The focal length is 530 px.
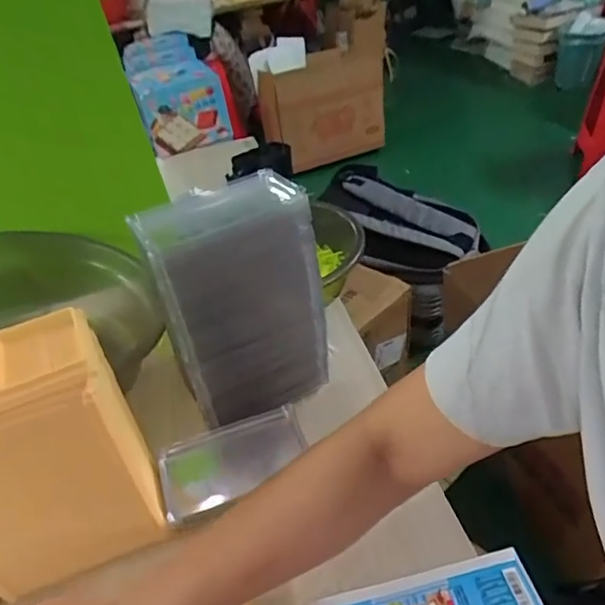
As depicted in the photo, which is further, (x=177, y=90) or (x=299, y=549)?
(x=177, y=90)

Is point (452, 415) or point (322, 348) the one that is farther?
point (322, 348)

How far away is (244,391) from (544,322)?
316 mm

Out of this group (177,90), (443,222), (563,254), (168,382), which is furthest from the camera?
(443,222)

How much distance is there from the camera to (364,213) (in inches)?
57.35

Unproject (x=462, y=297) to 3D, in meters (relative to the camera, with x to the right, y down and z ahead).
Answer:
(0.358, -0.012, 1.180)

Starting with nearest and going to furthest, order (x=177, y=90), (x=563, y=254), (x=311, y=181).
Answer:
(x=563, y=254), (x=177, y=90), (x=311, y=181)

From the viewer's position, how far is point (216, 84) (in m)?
1.183

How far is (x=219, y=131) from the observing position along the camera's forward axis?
3.862ft

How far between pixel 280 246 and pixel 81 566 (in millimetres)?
322

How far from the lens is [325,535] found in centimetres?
37.0

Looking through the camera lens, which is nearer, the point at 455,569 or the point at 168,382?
the point at 455,569

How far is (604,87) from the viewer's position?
2411mm

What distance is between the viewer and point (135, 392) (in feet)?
1.944

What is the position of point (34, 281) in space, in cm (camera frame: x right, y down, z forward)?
(-35.3, -2.7, 69.4)

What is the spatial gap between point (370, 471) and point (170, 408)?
307 millimetres

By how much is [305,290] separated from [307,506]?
0.645ft

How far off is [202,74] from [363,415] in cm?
99.9

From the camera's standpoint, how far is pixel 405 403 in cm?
35.4

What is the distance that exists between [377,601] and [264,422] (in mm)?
196

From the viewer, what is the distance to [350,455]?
371mm

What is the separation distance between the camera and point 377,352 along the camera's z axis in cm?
126.0

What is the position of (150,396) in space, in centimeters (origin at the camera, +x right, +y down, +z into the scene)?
(-17.2, 10.7, 59.7)
